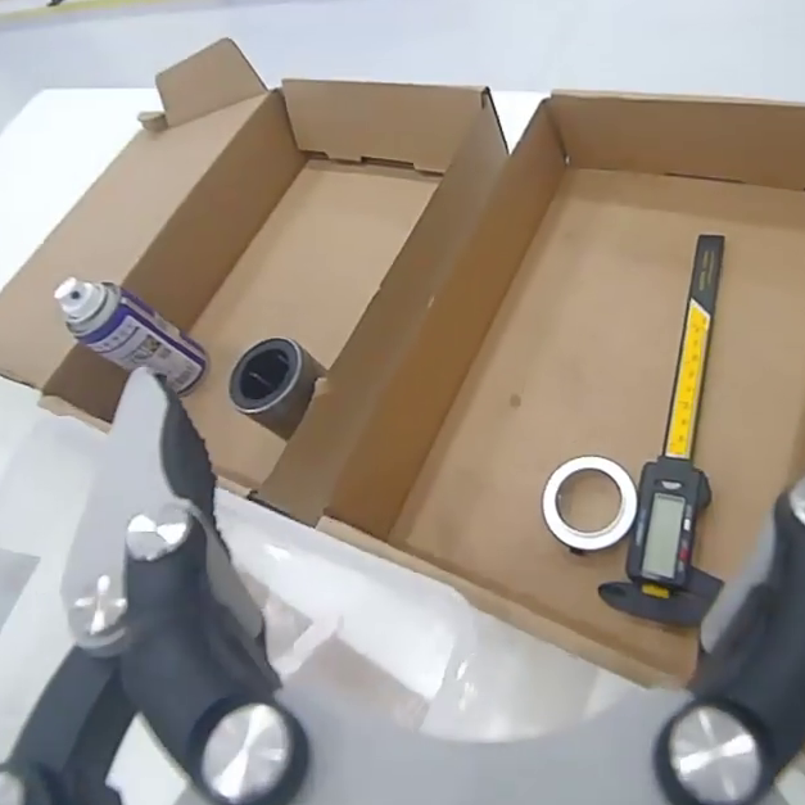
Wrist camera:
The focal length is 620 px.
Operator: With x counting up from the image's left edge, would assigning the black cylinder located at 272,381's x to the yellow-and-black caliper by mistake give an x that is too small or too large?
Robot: too small
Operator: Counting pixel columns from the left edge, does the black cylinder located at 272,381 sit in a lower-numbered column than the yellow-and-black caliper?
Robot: yes
